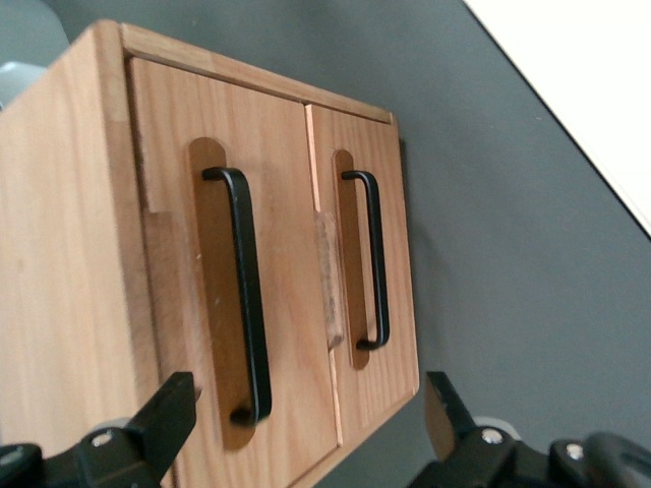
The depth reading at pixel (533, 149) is 0.373 metres.
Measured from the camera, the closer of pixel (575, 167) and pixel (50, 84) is pixel (50, 84).
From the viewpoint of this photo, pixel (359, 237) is 0.365 metres away.
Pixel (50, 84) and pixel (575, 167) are 0.408 metres apart.
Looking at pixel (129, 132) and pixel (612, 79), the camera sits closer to pixel (129, 132).
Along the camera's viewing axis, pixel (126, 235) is 0.205 metres out.
